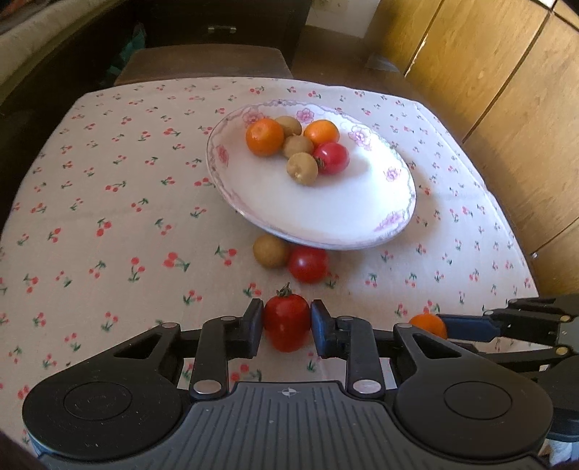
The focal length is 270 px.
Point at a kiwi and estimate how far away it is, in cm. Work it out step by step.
Pixel: (270, 250)
Edges: (253, 244), (287, 260)
Size in the image = √((287 - 253)² + (260 - 244)²) = 38 px
True size ≈ 2.5 cm
Distance = focal length · true size / size in the image = 270 · 2.5 / 38 = 17.8 cm
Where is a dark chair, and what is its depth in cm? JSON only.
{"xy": [203, 62], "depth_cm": 34.4}
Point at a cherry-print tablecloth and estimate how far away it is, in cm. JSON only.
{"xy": [109, 217], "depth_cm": 17.9}
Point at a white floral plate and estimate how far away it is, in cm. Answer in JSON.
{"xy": [326, 217], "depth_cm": 21.9}
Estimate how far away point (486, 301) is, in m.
0.22
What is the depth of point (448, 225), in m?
0.26
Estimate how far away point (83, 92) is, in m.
0.33
